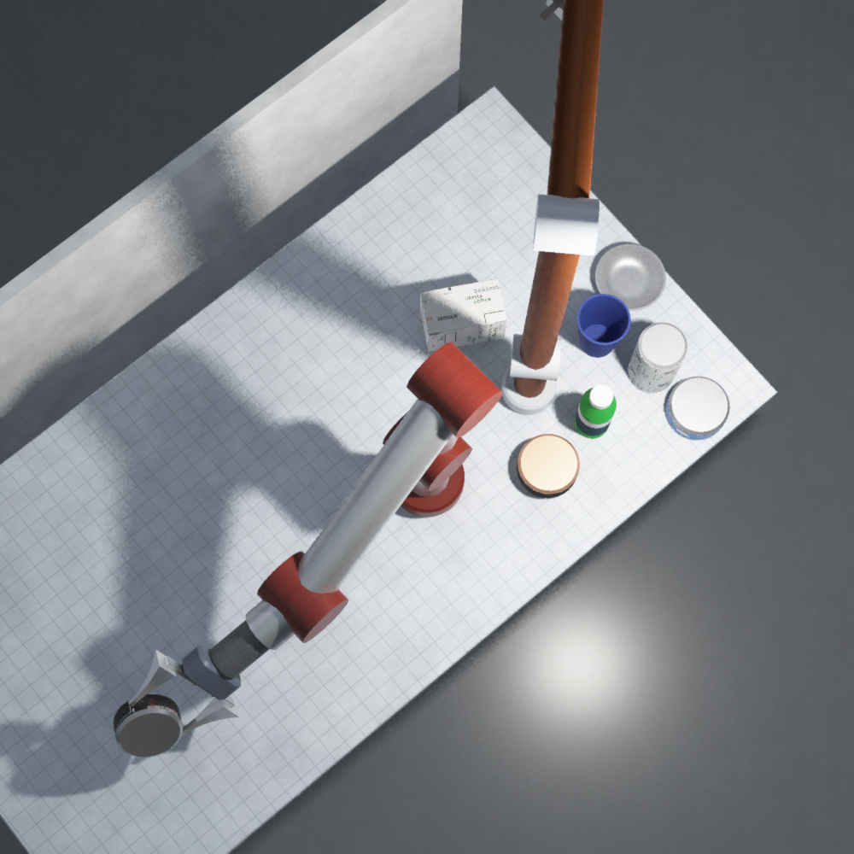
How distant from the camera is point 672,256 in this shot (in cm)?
306.6

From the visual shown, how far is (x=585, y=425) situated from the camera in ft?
7.444

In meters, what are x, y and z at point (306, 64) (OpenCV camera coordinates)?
(-0.161, -0.484, 2.222)

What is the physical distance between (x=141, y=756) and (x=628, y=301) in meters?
0.917

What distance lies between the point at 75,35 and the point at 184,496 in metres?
1.268

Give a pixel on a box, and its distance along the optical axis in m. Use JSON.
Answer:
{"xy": [463, 314], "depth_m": 2.283}

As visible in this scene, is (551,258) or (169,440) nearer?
(551,258)

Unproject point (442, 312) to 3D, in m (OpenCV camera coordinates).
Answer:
(0.022, -0.158, 2.284)

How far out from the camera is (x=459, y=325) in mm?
2279

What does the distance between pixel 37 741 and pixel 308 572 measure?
475 mm

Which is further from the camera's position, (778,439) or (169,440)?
(778,439)

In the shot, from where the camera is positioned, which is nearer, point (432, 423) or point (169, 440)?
point (432, 423)

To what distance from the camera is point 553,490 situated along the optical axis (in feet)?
7.427

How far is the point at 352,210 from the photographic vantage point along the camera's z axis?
2407 mm

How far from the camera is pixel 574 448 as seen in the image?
89.81 inches

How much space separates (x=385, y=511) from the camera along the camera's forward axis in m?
2.007

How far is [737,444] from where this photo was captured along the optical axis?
2.973m

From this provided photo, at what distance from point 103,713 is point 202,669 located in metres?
0.225
